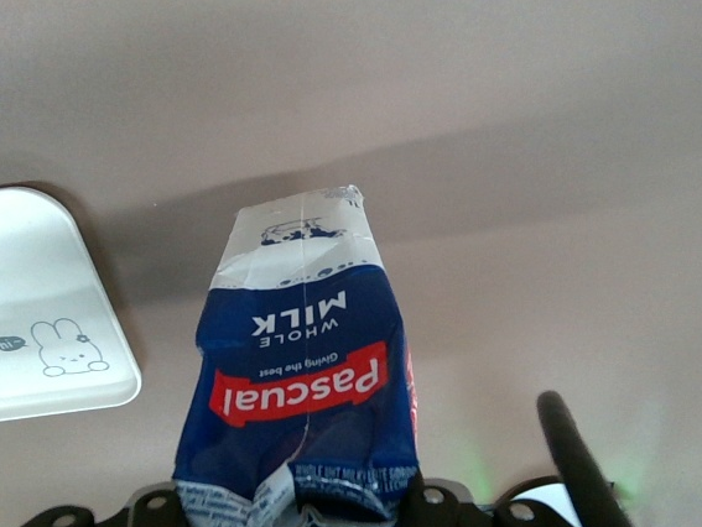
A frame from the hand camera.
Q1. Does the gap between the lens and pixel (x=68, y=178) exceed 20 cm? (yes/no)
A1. yes

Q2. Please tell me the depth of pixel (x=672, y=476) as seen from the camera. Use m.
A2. roughly 0.610 m

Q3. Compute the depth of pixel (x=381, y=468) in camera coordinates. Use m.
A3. roughly 0.110 m

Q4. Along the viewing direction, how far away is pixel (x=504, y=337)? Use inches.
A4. roughly 18.0 in

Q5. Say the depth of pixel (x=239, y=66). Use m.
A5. roughly 0.312 m

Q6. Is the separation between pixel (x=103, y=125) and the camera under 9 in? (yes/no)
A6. no

